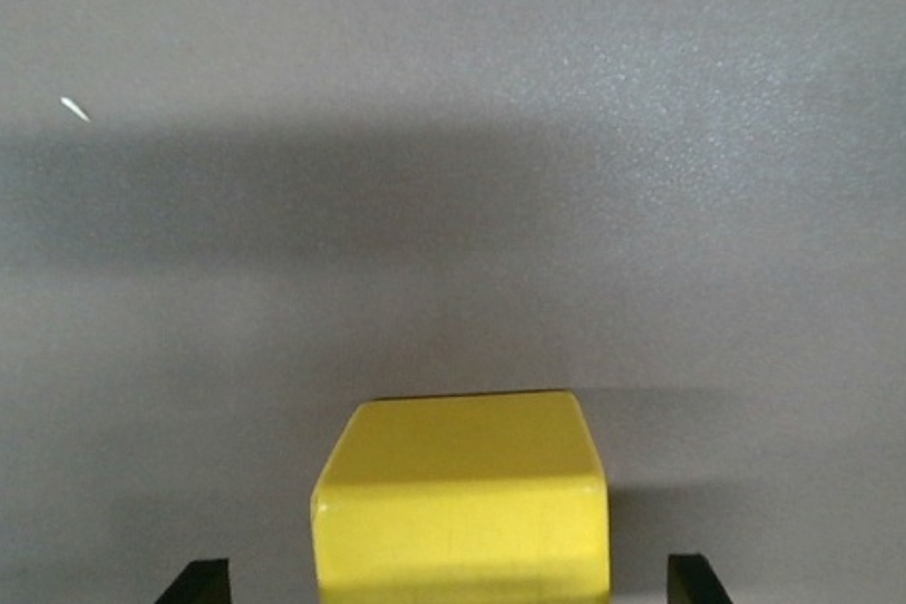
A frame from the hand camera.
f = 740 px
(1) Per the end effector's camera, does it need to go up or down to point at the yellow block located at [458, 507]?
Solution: up
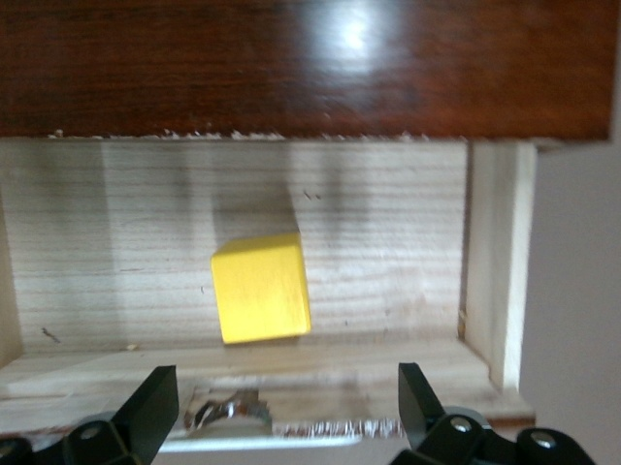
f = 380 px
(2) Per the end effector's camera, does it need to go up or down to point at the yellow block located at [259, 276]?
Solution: up
